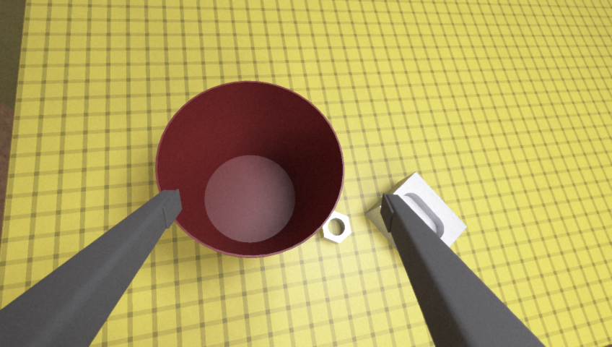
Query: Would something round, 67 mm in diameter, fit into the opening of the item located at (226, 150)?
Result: Yes
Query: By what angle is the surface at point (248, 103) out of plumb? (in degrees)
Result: 5
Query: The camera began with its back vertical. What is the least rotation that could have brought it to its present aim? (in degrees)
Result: 69
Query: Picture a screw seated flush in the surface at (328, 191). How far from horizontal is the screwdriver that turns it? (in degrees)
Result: 6
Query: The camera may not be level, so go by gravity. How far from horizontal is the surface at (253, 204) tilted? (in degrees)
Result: 0
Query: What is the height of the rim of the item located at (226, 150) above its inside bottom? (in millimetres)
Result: 98
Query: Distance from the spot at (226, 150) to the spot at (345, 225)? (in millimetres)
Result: 129
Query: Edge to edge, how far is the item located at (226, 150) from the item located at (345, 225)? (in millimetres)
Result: 21
